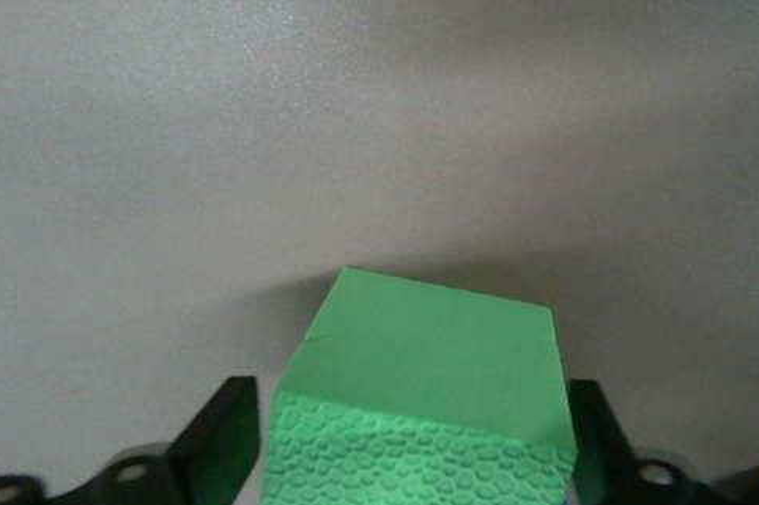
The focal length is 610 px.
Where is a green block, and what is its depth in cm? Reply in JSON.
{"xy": [422, 439], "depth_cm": 11.7}
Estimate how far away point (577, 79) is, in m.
0.156
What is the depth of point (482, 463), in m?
0.118
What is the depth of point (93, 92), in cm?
16.4
